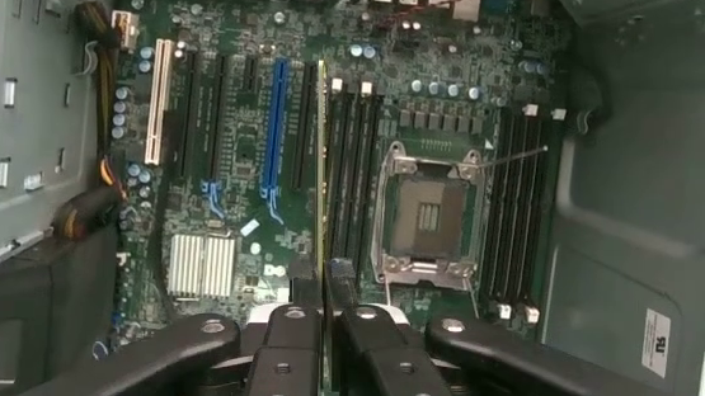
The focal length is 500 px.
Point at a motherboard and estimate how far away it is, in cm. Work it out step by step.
Pixel: (370, 130)
Endpoints: (126, 164), (557, 159)
Apparent size = sqrt((557 - 126)^2 + (164 - 159)^2) = 431 px
Actual size: about 31.0 cm
Depth = focal length * actual size / apparent size = 500 * 31.0 / 431 = 36.0 cm
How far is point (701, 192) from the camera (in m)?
0.24
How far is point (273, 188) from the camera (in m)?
0.35
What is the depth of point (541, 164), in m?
0.36
